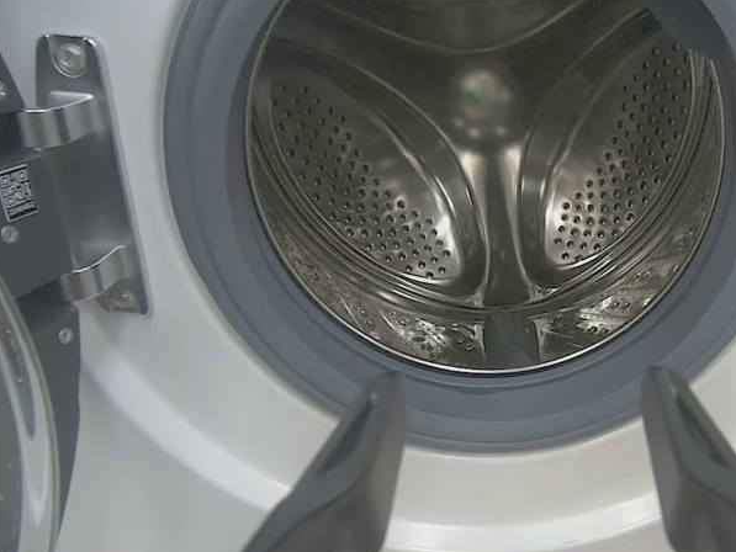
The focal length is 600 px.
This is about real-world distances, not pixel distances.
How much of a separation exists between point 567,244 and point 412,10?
0.307 metres

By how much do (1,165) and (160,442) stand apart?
0.619 ft

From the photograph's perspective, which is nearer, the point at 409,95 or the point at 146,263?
the point at 146,263

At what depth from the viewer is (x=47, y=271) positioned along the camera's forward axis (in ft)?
1.050

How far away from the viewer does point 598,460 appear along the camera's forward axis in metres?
0.393

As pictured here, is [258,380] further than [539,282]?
No

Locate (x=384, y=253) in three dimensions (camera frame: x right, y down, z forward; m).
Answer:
(0.021, -0.026, 0.752)

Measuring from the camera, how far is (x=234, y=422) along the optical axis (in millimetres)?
415

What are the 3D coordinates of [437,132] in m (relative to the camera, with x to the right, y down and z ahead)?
(0.077, -0.158, 0.688)

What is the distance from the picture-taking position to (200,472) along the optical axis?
0.413 meters

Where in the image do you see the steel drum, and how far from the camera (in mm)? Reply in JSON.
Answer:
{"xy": [487, 131], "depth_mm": 678}

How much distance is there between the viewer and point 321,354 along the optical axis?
398 mm

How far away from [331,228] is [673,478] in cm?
68.2

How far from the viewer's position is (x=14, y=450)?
209mm

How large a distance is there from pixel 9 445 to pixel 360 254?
1.830 feet

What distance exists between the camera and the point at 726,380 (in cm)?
35.4

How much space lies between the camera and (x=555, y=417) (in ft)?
1.252

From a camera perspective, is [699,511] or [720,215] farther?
[720,215]
